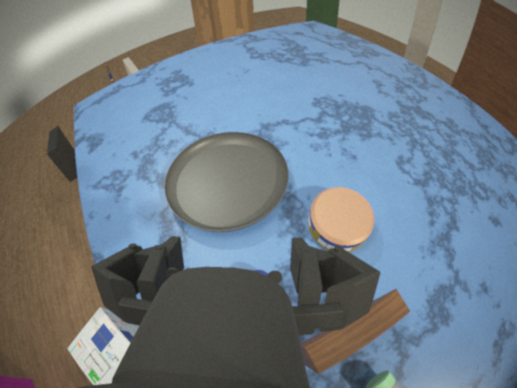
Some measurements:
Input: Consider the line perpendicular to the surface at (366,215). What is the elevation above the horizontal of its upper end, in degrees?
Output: 90
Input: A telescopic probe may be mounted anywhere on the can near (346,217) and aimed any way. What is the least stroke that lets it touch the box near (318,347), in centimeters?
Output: 7.0
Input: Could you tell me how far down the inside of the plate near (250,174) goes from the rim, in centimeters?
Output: 1.6
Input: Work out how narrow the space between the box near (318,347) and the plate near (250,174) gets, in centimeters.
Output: 15.4
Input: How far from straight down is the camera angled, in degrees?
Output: 35
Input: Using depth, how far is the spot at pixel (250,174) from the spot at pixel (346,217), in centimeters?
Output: 15.8
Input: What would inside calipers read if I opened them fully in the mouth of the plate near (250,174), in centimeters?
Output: 18.4
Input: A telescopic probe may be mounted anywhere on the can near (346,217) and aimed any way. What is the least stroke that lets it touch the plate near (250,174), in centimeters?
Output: 4.0
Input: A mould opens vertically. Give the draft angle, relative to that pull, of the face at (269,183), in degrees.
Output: 90
